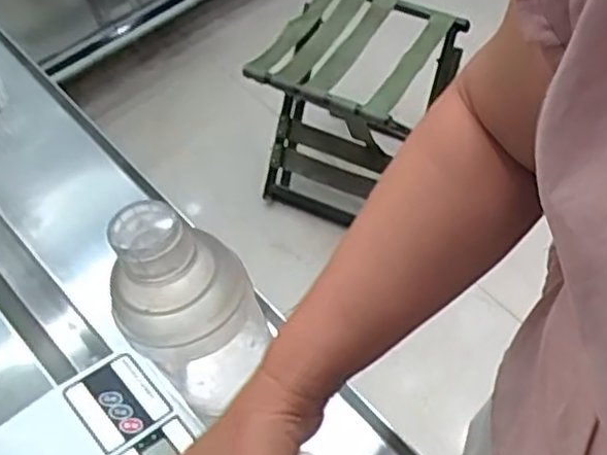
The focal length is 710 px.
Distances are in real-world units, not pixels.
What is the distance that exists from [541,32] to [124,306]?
1.083 ft

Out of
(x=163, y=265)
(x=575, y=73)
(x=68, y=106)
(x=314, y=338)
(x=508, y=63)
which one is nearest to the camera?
(x=575, y=73)

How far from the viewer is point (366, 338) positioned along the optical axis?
40.4 cm

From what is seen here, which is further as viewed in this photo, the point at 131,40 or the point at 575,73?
the point at 131,40

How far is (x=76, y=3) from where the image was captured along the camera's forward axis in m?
1.74

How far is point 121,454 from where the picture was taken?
550 millimetres

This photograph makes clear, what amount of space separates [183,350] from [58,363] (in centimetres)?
26.7

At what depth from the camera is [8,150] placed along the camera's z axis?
2.644 ft

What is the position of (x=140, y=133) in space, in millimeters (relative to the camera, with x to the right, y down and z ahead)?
(-351, -207, 1728)

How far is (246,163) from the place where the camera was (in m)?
1.73

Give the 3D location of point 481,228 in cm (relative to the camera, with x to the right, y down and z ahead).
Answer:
(10.1, 0.0, 39.2)

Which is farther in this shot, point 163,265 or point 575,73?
point 163,265

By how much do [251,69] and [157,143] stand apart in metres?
0.46

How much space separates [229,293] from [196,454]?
0.11m

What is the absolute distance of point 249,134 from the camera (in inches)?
68.00

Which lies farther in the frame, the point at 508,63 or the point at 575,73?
the point at 508,63

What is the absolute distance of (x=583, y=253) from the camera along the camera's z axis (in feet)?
0.69

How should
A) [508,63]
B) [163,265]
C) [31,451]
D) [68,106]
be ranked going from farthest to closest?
[68,106]
[31,451]
[163,265]
[508,63]

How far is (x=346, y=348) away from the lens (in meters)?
0.40

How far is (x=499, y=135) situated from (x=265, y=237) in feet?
4.52

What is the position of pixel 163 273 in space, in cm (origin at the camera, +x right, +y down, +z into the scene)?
(-8.1, 2.8, 44.8)

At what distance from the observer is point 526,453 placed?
39.2 cm

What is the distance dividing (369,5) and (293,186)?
1.328 ft
